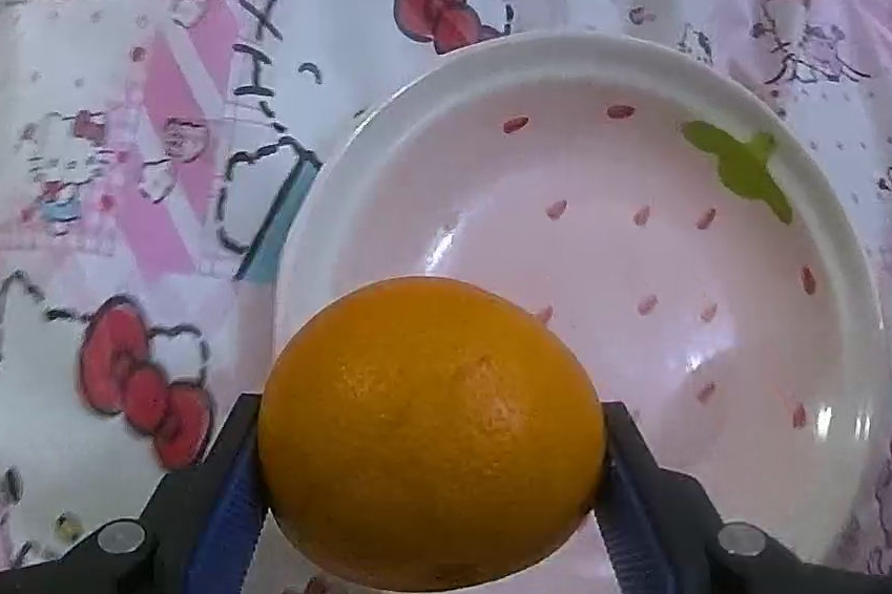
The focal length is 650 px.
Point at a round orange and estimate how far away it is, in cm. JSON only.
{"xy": [428, 435], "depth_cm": 8.6}
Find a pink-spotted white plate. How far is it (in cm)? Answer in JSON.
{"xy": [603, 184], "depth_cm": 21.3}
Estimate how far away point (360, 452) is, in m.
0.09
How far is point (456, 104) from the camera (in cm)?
19.3
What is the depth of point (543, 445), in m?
0.09
